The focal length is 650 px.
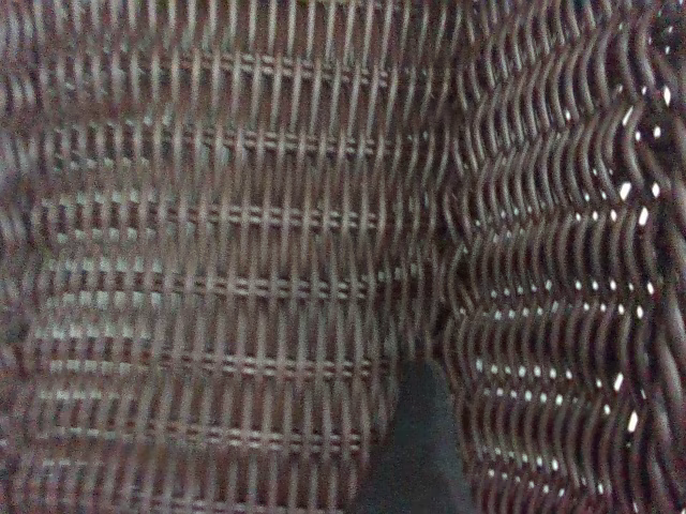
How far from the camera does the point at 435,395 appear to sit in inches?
4.41

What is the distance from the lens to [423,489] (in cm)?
8.1

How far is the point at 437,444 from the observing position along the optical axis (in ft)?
0.310

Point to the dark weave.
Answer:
(237, 246)

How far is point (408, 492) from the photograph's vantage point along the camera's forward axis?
8.0cm

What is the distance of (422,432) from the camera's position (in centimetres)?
9.8

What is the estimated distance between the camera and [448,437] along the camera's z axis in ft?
0.322
